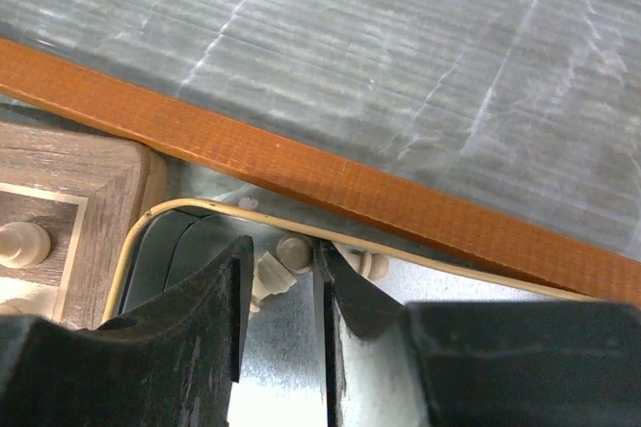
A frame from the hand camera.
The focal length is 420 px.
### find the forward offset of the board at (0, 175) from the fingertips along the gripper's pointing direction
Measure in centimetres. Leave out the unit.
2.2

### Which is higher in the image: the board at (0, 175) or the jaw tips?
the board at (0, 175)

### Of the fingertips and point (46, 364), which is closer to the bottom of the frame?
point (46, 364)

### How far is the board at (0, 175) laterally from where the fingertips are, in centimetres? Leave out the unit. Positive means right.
-10.5

